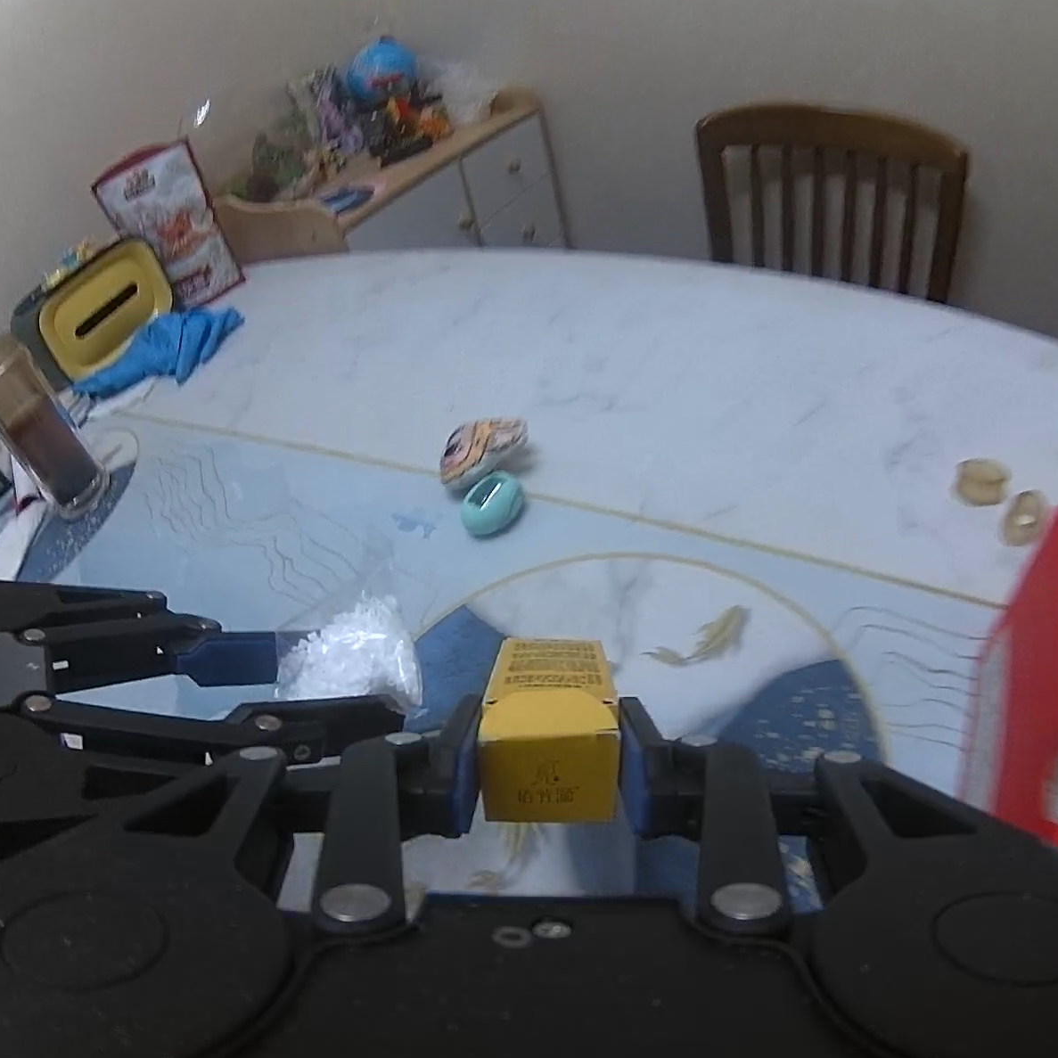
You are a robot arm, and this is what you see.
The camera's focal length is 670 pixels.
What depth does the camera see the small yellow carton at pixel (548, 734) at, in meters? approximately 0.12 meters
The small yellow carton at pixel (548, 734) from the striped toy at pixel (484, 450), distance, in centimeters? approximately 29 centimeters
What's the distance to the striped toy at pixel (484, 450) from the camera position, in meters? approximately 0.39 meters
